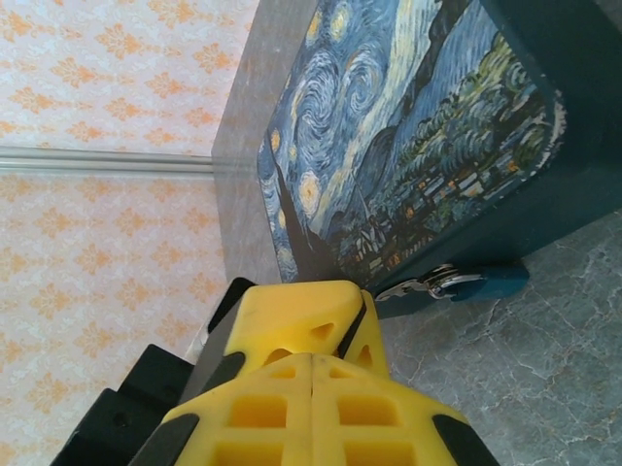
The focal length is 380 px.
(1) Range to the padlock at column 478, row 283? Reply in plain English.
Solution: Depth: 15.9 cm.
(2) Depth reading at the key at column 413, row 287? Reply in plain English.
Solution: About 15.4 cm from the camera.
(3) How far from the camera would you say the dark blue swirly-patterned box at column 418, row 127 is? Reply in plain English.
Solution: The camera is 11.8 cm from the dark blue swirly-patterned box at column 418, row 127.
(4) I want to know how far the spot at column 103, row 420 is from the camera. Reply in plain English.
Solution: 12.2 cm from the camera.
